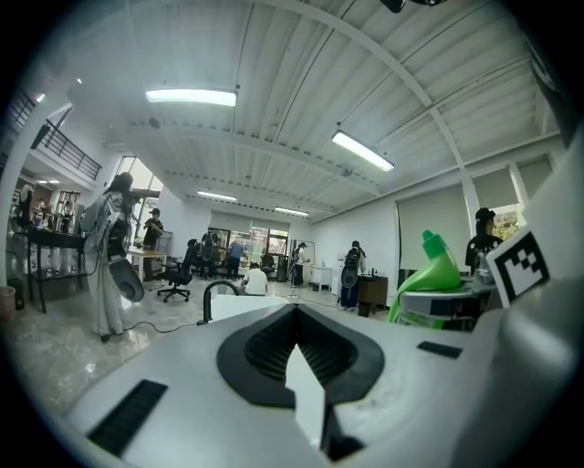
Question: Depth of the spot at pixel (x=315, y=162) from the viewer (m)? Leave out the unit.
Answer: 2.41

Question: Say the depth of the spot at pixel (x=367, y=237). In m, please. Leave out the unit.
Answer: 3.57

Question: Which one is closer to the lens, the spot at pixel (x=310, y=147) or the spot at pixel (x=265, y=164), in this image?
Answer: spot at pixel (x=310, y=147)

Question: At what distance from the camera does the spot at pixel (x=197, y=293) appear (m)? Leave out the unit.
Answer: 2.58

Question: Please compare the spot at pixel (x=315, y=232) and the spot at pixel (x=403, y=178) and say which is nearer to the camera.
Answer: spot at pixel (x=403, y=178)

